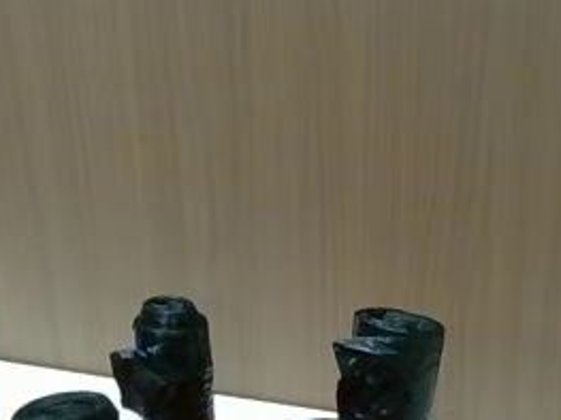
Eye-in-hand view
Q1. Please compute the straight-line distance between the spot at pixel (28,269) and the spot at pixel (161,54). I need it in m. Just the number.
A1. 0.228

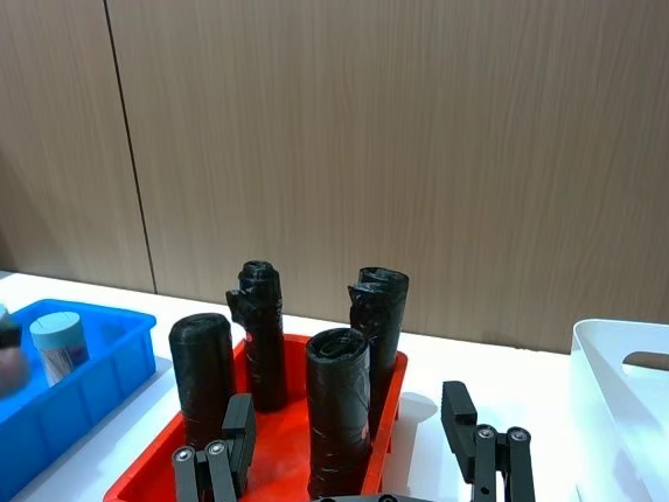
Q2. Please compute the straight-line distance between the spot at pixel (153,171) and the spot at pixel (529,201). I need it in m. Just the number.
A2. 0.520

